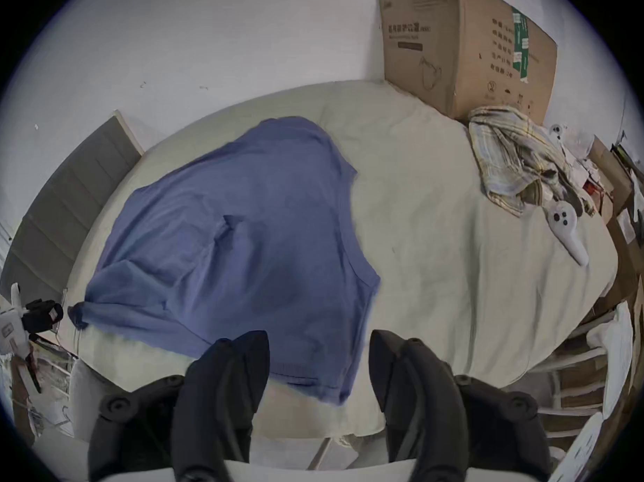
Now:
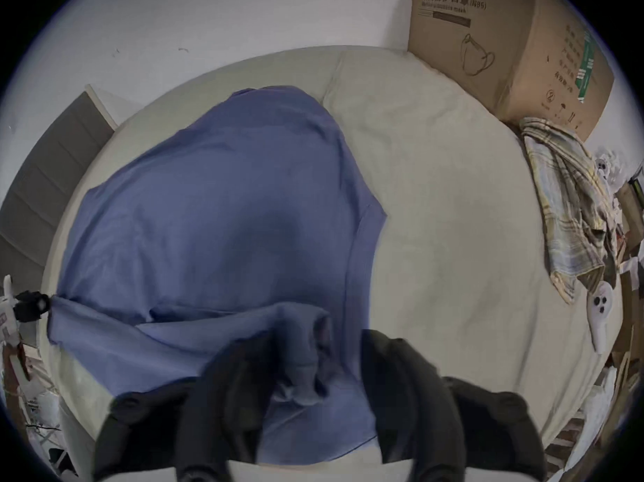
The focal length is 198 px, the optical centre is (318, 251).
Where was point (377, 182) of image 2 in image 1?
[353, 159]
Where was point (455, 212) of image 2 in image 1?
[400, 167]
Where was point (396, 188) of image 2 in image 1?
[364, 160]
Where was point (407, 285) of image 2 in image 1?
[371, 196]
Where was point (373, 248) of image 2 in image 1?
[351, 184]
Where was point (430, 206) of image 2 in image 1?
[384, 166]
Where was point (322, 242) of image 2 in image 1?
[325, 184]
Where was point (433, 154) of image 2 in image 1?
[389, 143]
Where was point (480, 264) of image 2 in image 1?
[419, 187]
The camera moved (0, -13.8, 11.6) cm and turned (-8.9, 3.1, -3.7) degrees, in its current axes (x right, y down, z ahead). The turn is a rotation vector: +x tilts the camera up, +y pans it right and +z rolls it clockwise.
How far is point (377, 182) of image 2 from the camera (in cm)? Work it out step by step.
In image 1: (353, 159)
Lens distortion: too large to triangulate
Estimated depth ≈ 17.6 cm
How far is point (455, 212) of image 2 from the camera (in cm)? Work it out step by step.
In image 1: (400, 167)
Lens distortion: too large to triangulate
Estimated depth ≈ 15.9 cm
